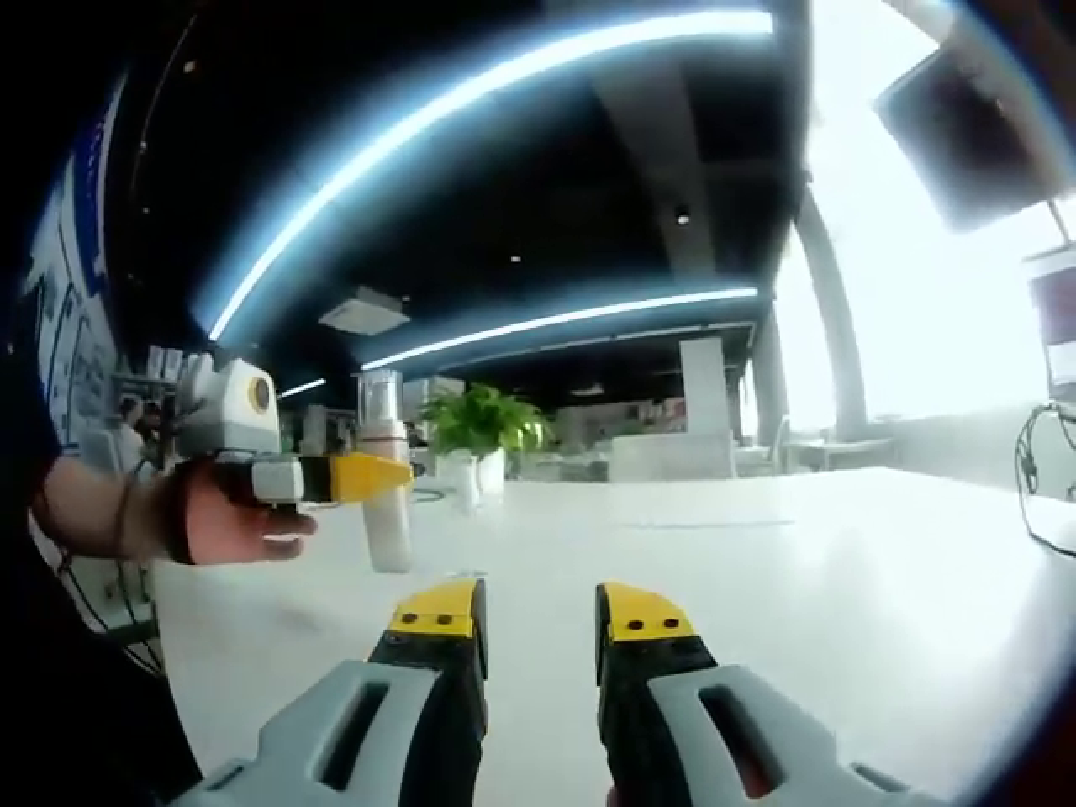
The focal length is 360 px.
distance from camera to the plant at <479, 421> (cm) = 94.3
width of the plant at <479, 421> (cm) = 18.9
